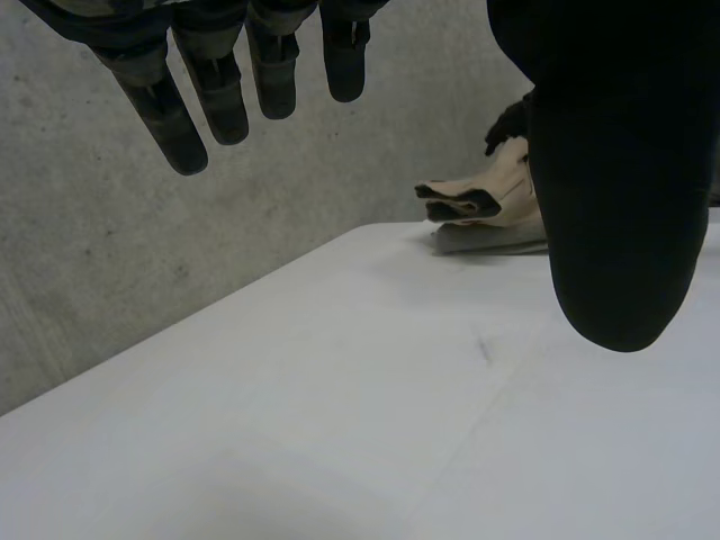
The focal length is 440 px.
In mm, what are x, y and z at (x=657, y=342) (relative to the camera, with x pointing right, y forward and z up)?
(243, 360, -57)

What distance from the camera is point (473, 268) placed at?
0.600 m

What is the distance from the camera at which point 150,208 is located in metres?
0.672

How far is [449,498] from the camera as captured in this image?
26.8 cm

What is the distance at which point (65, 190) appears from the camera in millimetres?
589

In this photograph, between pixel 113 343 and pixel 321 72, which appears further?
pixel 321 72

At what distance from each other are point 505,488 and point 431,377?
134mm

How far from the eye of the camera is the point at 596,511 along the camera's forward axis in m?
0.238

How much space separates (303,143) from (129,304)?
1.470 ft

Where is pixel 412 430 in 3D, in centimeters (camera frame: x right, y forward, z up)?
(3.9, 33.4, -11.9)

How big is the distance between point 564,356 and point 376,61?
2.897 ft

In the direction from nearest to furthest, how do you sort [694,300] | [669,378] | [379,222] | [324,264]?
[669,378] → [694,300] → [324,264] → [379,222]

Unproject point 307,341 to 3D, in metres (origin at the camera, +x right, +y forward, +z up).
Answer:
(-0.062, 0.516, -0.079)

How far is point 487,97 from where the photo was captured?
1442mm

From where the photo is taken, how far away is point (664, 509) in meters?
0.231

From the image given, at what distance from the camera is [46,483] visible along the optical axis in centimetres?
38.6

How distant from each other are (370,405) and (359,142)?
75.5 centimetres

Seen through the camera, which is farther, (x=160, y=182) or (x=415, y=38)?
(x=415, y=38)

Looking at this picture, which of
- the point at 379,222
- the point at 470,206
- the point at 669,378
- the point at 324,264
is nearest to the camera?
the point at 669,378

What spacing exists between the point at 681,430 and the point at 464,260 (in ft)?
1.256

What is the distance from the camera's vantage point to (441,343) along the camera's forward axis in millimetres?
442

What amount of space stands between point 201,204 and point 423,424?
55.8 cm

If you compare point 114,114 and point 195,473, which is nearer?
point 195,473
